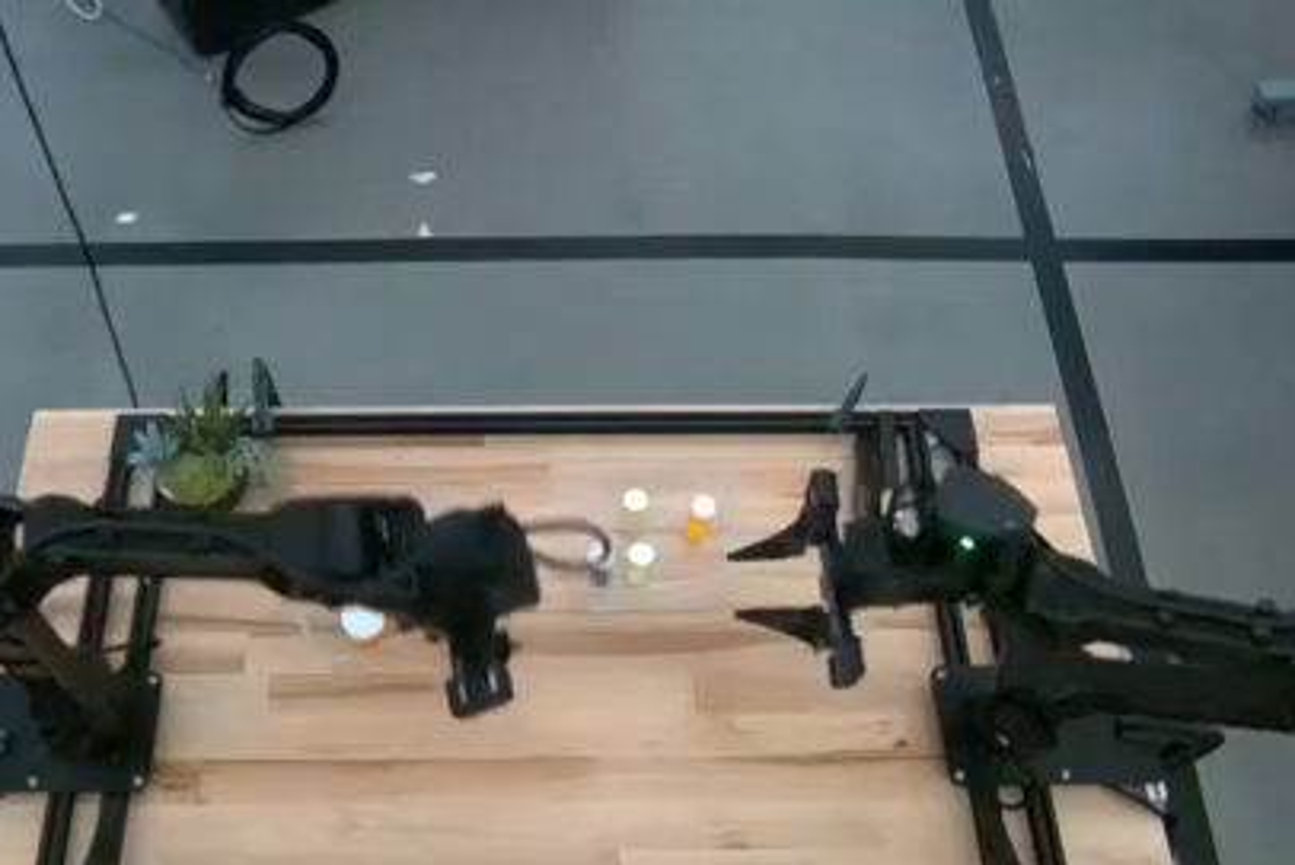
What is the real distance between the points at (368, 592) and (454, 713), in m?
0.160
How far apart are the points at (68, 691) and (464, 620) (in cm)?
34.9
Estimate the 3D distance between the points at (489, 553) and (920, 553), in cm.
36.5
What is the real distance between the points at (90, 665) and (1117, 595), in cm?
86.1
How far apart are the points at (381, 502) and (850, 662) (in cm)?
39.0
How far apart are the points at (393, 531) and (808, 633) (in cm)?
36.8
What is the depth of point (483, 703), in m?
0.822
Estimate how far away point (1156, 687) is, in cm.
84.0
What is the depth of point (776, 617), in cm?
85.0
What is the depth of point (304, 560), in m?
0.695
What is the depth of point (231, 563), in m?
0.696
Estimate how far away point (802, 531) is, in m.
0.857
